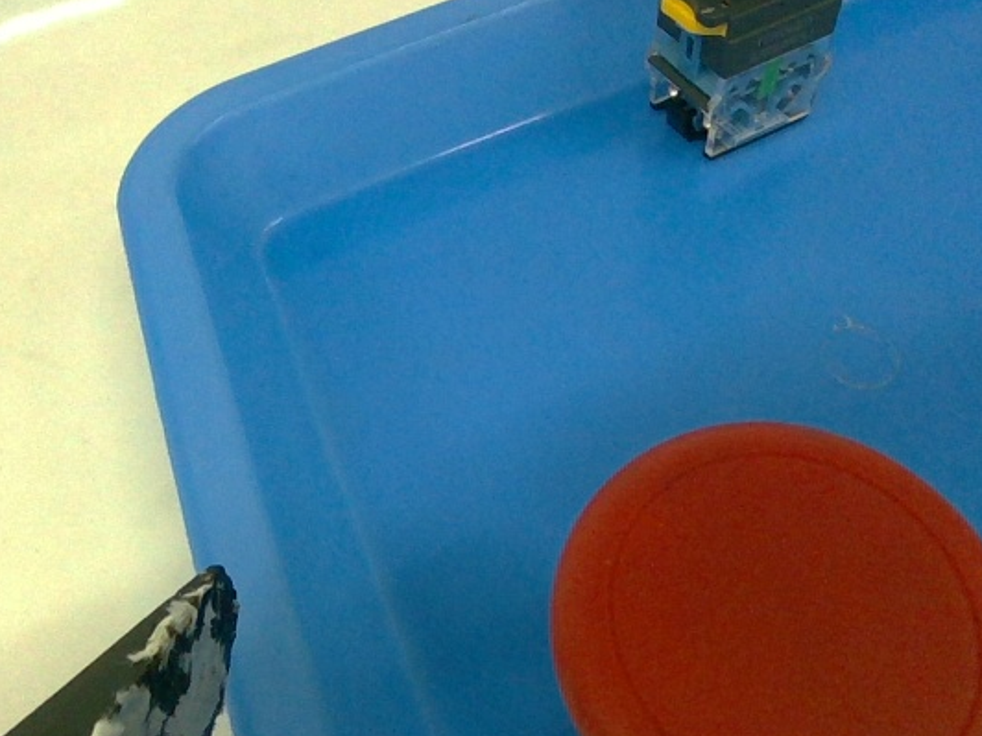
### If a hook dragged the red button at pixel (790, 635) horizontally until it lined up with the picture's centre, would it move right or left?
left

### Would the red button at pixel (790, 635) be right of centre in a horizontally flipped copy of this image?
no

